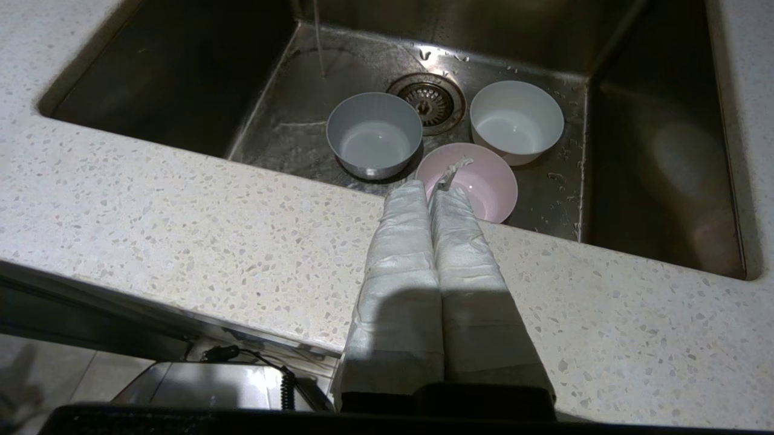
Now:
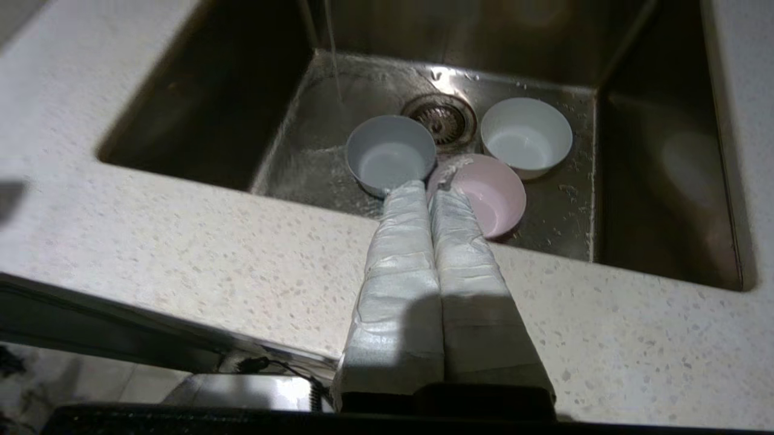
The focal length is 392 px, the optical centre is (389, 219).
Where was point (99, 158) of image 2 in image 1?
[40, 111]
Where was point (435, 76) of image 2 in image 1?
[424, 55]
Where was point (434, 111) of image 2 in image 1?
[421, 91]
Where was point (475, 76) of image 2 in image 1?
[465, 57]
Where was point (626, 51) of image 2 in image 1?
[621, 37]
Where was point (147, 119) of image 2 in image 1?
[103, 75]
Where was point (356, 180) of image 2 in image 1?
[337, 158]
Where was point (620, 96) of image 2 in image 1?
[612, 86]
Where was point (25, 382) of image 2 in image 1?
out of view
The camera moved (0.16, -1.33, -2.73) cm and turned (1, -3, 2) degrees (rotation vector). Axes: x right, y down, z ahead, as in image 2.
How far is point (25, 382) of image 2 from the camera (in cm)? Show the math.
Match in image 1: out of view, so can't triangulate
Depth ≈ 100.9 cm
